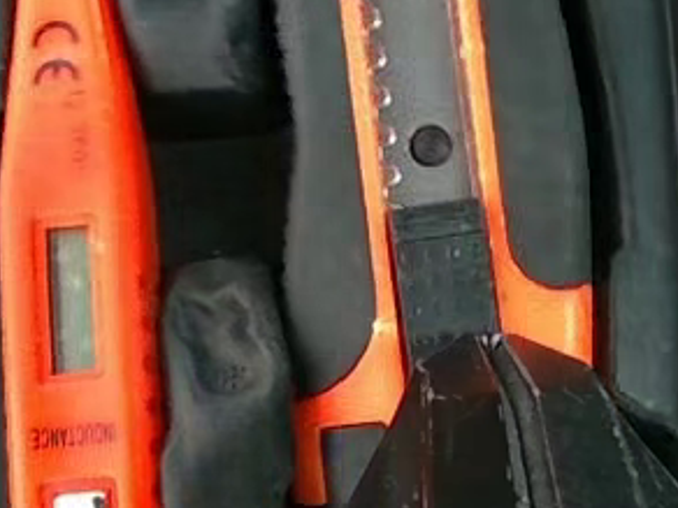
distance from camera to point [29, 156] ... 4.3 in
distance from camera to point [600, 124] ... 4.4 in
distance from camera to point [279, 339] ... 4.3 in
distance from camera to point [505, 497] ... 2.6 in
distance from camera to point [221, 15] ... 4.5 in
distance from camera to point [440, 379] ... 3.6 in
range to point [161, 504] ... 4.0 in
